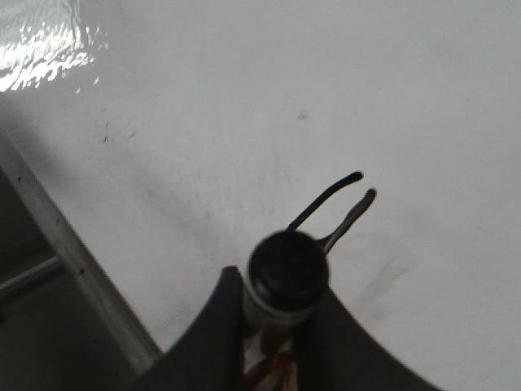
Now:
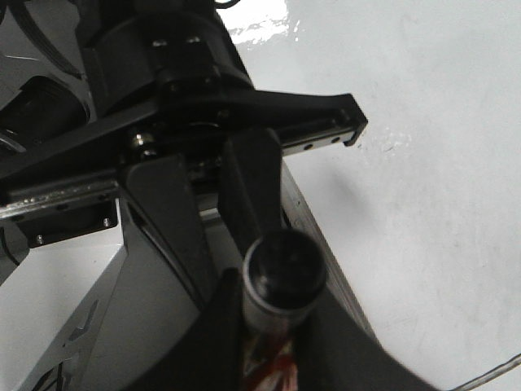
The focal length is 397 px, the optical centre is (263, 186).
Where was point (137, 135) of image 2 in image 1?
out of view
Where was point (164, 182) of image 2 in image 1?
out of view
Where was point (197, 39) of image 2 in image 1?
moved
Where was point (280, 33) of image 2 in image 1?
out of view
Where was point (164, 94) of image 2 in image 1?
out of view
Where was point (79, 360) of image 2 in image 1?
out of view
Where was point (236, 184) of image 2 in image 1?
moved
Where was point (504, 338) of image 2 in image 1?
hidden
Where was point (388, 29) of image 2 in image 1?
out of view
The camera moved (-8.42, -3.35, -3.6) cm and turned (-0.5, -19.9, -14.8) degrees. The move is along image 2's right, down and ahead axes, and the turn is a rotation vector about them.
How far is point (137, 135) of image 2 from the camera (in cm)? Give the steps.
Match in image 1: out of view, so can't triangulate
Depth ≈ 13.8 cm
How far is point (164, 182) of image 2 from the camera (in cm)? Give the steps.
Match in image 1: out of view, so can't triangulate
Depth ≈ 13.2 cm
